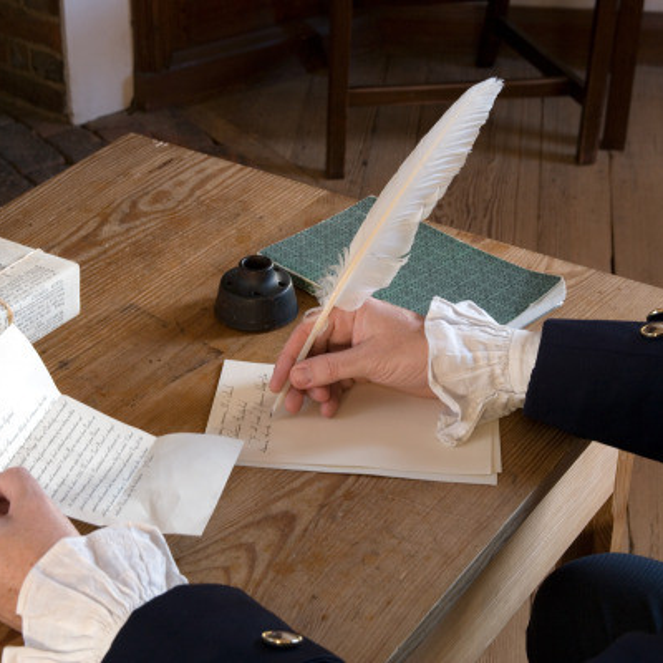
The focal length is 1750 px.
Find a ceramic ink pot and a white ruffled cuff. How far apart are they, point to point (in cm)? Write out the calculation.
Ceramic ink pot: at (256, 295), depth ≈ 145.6 cm
White ruffled cuff: at (476, 367), depth ≈ 136.6 cm
Offset across the image ≈ 18.3 cm
Depth offset = 145.6 − 136.6 = 9.0 cm
Distance = √(offset across the image² + depth offset²) = √(18.3² + 9.0²) = 20.4 cm
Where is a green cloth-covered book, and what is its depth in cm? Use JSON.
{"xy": [426, 269], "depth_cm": 154.8}
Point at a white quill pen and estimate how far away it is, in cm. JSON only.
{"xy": [403, 208], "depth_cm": 138.9}
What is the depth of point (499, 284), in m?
1.529
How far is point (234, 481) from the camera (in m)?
1.304
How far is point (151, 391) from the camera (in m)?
1.394
